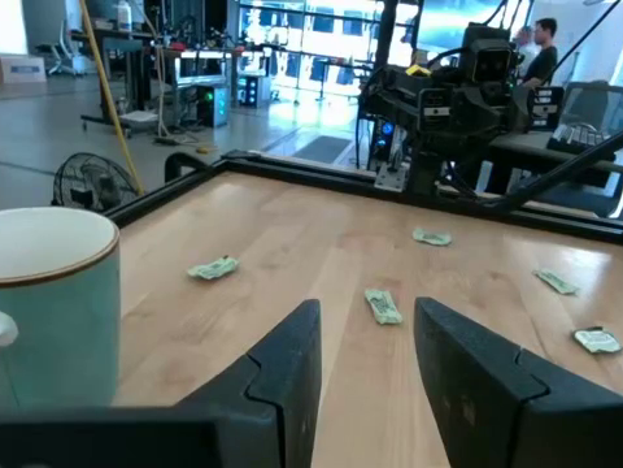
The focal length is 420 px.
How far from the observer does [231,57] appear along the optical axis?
16.199 feet

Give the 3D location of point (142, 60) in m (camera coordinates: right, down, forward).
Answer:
(-1.821, -1.866, 4.585)

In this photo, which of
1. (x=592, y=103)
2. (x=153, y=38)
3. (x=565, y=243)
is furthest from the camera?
(x=153, y=38)

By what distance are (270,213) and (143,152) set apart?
11.664 ft

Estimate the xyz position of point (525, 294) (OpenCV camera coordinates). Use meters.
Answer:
(0.252, 0.071, 0.484)

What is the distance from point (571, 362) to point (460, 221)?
34.4 cm

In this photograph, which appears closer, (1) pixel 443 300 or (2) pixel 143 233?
(1) pixel 443 300

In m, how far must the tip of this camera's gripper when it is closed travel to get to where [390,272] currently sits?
0.400

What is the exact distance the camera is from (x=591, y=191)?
39.59 inches

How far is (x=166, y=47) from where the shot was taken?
4.322m

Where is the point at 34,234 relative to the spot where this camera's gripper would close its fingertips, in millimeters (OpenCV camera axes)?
(-169, -20, 129)

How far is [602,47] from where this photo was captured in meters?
4.476

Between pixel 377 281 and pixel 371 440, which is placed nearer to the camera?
pixel 371 440

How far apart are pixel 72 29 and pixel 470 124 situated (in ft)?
22.206

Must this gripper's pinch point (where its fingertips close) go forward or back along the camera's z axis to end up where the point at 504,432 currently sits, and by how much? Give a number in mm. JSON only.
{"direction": "back", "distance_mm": 47}

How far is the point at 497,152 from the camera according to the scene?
1129 mm

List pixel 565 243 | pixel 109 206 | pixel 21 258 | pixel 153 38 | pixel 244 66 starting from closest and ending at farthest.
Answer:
pixel 21 258
pixel 565 243
pixel 109 206
pixel 153 38
pixel 244 66

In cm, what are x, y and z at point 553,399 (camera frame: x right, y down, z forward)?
(3.3, 2.3, 5.6)

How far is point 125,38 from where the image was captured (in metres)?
4.088

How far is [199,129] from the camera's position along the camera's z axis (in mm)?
4790

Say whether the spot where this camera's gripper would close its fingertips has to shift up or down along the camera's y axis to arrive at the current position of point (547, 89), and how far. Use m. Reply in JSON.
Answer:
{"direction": "up", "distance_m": 0.208}

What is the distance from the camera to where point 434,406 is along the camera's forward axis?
0.092 meters

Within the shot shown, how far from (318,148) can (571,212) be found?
152.52 inches

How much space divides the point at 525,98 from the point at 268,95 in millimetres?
5037

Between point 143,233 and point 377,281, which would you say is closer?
point 377,281

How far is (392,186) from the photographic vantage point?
0.760m

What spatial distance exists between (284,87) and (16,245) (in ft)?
17.287
